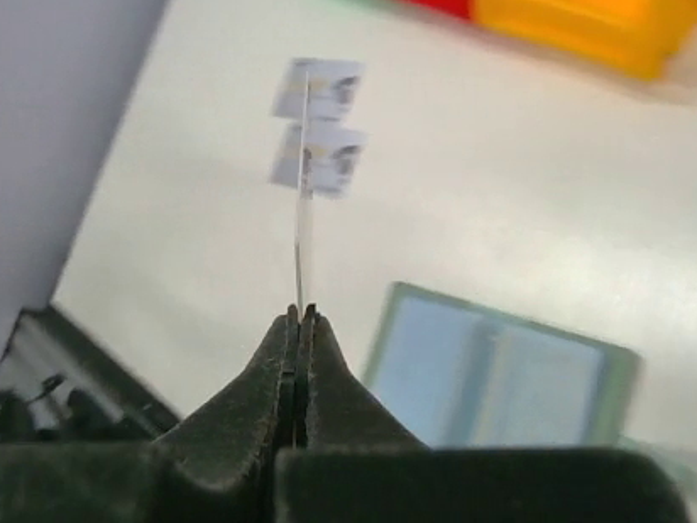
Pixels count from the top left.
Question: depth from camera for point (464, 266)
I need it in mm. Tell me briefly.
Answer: 404 mm or so.

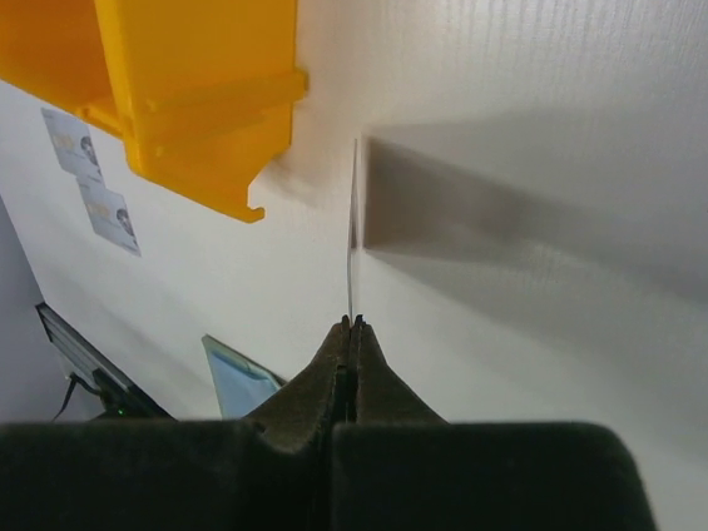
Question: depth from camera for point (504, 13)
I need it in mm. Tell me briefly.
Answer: 141 mm or so.

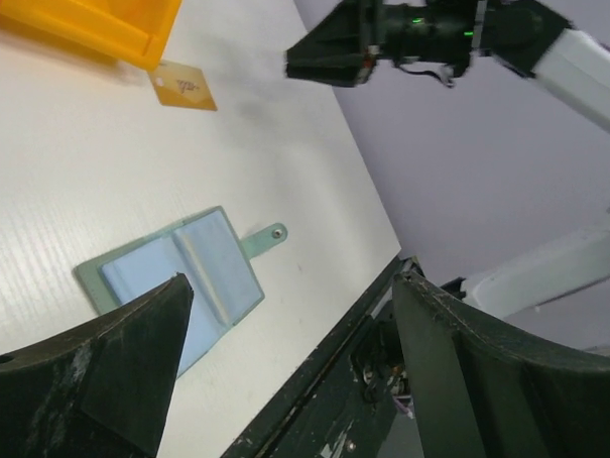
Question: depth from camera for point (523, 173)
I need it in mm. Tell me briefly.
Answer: 716 mm or so.

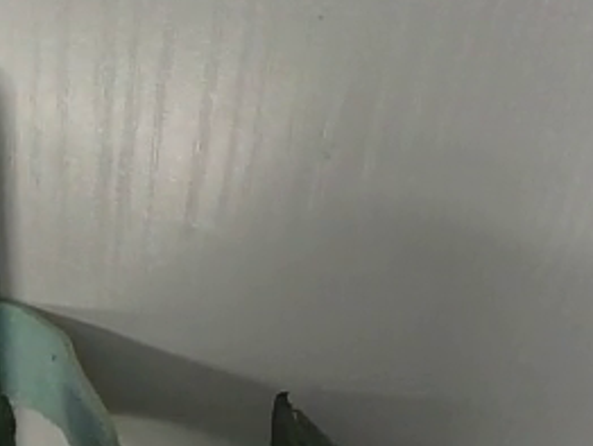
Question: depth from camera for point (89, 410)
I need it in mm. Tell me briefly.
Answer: 150 mm or so.

